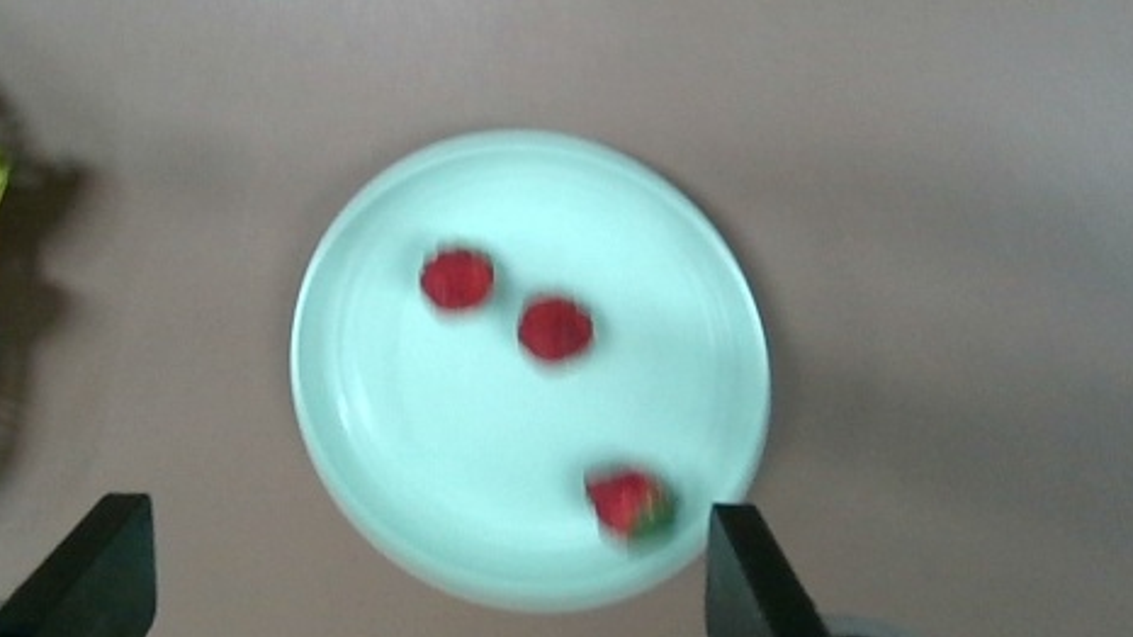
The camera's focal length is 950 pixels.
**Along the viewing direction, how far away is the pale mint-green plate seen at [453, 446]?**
421 millimetres

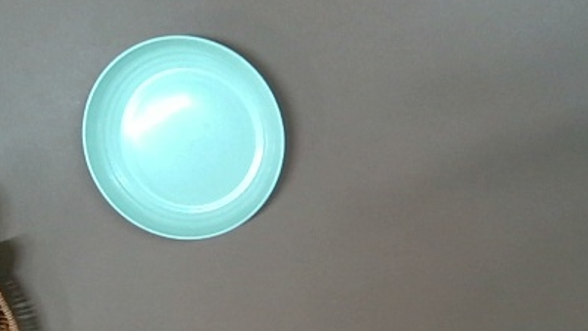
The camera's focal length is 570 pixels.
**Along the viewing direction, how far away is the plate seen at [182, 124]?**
579 millimetres

